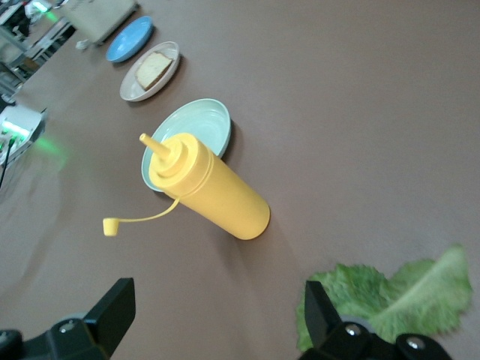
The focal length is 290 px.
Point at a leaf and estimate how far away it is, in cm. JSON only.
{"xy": [424, 298], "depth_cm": 25.0}
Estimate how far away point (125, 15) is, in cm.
114.0
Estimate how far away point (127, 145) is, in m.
0.670
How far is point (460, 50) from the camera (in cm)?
36.3
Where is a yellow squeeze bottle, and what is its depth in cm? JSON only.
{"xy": [185, 169], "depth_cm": 26.2}
